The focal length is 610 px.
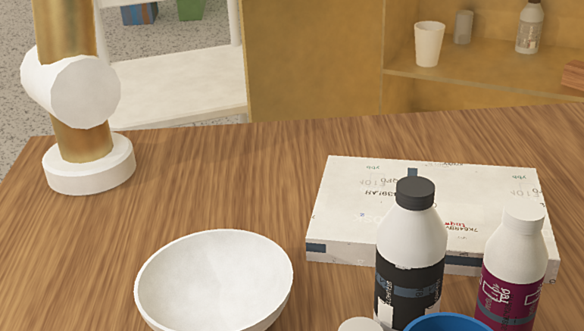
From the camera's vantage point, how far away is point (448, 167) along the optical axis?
706 millimetres

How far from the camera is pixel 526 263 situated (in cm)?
46.1

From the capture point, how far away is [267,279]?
0.577 meters

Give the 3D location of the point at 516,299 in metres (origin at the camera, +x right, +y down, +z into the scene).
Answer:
(0.176, 0.105, 0.477)

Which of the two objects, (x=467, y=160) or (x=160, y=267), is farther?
(x=467, y=160)

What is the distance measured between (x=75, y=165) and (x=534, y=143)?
0.586 m

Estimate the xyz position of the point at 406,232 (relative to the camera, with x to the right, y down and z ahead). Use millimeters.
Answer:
(89, 52, 472)

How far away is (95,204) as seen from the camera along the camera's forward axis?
72.7 cm

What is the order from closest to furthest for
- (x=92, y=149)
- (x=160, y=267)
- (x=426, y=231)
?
(x=426, y=231) < (x=160, y=267) < (x=92, y=149)

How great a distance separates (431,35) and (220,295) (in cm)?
106.7

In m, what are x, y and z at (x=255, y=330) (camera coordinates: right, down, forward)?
(-0.029, 0.133, 0.494)

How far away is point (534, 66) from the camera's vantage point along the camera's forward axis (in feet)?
4.910

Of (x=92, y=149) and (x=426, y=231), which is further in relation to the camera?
(x=92, y=149)

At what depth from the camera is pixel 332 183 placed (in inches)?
27.07

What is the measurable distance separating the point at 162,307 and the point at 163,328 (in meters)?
0.067

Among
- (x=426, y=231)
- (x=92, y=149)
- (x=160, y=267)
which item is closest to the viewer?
(x=426, y=231)

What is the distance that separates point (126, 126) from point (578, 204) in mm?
1024

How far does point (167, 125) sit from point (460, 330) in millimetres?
1120

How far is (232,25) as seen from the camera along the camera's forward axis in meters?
1.785

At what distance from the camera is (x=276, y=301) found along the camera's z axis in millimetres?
550

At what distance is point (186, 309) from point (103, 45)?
128.9 cm

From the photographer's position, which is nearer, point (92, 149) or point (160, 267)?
point (160, 267)

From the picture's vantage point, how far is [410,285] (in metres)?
0.489
